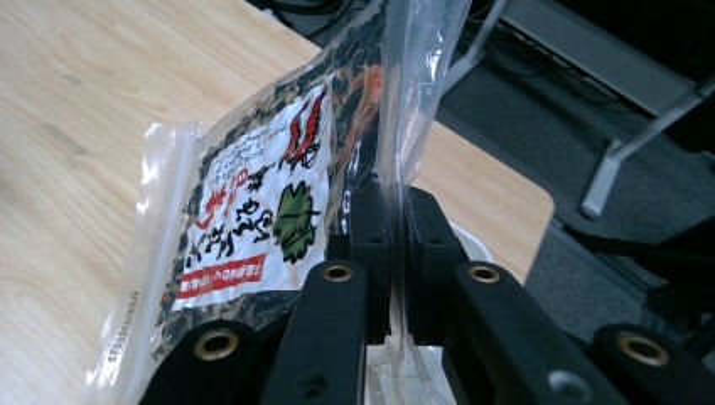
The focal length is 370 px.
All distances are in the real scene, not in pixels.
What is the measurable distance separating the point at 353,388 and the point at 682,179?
6.457ft

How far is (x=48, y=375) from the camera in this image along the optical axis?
286mm

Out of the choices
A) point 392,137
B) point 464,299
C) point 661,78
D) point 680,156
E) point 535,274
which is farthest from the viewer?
point 680,156

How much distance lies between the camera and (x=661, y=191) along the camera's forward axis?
4.695 ft

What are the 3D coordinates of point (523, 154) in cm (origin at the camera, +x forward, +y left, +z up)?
(139.1, -63.4, 18.2)

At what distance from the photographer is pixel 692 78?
1.173m

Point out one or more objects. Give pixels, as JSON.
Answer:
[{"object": "packet", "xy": [260, 228]}]

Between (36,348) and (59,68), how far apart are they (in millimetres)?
330

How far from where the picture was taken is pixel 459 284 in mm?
69

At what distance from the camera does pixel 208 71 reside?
482 mm

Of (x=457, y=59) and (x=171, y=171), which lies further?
(x=457, y=59)

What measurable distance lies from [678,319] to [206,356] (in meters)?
1.466

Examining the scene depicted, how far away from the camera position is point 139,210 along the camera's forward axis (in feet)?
1.209

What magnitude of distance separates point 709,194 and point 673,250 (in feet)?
2.345

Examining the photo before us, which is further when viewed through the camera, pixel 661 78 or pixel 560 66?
pixel 560 66

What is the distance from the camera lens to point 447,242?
7.8 cm

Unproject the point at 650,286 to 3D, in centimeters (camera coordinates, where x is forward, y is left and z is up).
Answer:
(117.5, -94.8, -27.1)

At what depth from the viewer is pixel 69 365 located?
292mm
